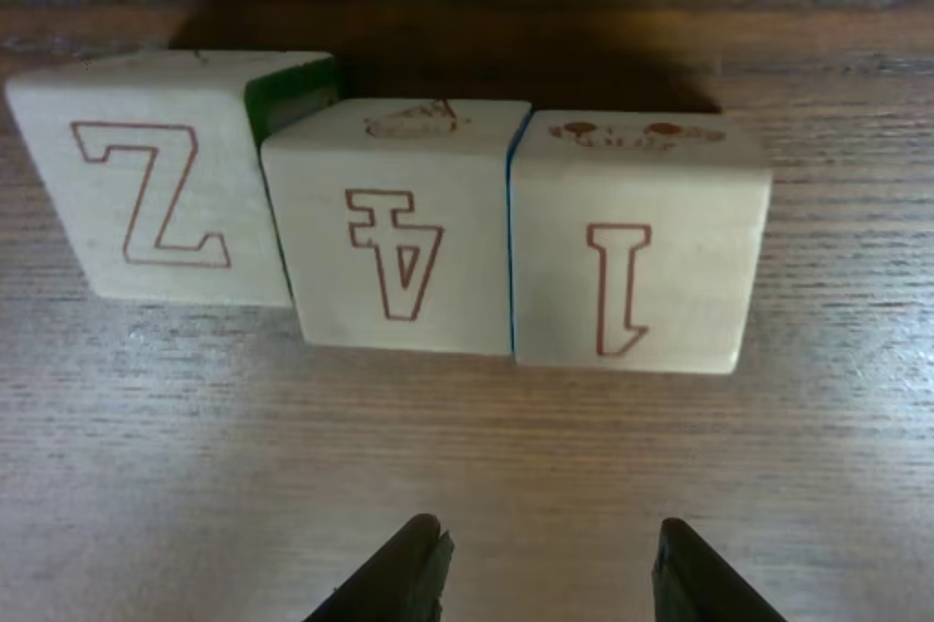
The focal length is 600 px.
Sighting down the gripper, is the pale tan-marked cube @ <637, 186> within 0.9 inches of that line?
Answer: no
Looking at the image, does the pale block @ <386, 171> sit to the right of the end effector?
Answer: no
